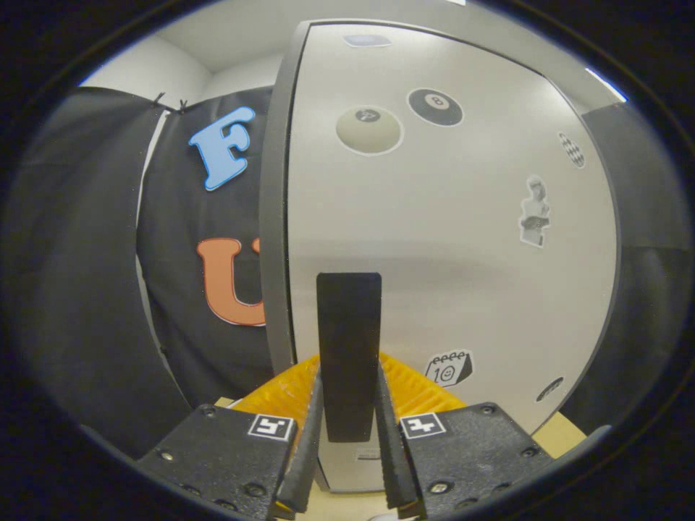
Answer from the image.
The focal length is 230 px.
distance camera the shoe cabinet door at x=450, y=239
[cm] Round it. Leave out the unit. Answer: 14
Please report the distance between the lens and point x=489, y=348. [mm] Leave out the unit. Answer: 151
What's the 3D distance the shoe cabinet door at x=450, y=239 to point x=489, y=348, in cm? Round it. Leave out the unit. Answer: 11
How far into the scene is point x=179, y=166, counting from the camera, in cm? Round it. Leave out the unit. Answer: 64
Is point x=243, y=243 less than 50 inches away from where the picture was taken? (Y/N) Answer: Y.
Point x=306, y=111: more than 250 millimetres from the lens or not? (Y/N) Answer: N.
